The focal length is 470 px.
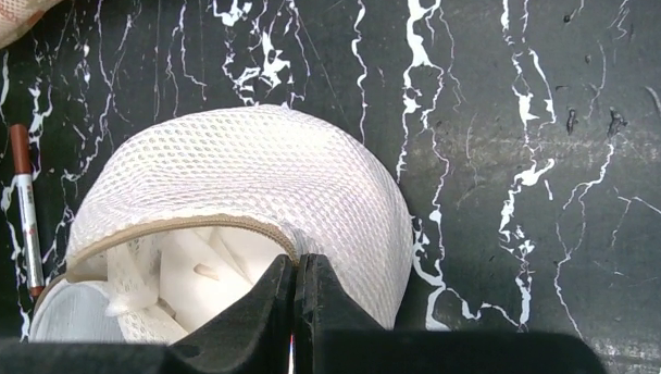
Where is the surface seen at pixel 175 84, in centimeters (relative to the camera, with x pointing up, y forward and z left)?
(7.5, 34.7, 11.4)

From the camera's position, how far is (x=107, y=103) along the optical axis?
366mm

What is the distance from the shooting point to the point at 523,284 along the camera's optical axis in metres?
0.263

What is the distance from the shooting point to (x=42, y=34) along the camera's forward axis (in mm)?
393

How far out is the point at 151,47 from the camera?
0.356 m

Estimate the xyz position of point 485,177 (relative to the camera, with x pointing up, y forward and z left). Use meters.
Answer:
(0.005, 0.273, -0.089)

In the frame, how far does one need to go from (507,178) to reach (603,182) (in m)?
0.049

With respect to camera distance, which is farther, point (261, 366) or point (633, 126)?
point (633, 126)

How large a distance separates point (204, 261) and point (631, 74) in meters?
0.247

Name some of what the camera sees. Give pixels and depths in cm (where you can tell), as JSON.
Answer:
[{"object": "mesh dome", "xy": [264, 166]}, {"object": "pen", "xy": [24, 206], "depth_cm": 37.6}]

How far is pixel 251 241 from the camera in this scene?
24.6cm

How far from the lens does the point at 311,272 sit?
0.405 feet

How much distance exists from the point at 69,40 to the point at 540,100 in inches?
14.05

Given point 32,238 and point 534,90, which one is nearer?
point 534,90

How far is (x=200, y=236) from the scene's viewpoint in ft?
0.807

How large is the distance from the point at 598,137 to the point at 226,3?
0.833 feet

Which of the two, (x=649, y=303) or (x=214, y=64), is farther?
(x=214, y=64)

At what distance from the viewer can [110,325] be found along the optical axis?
30.1 centimetres
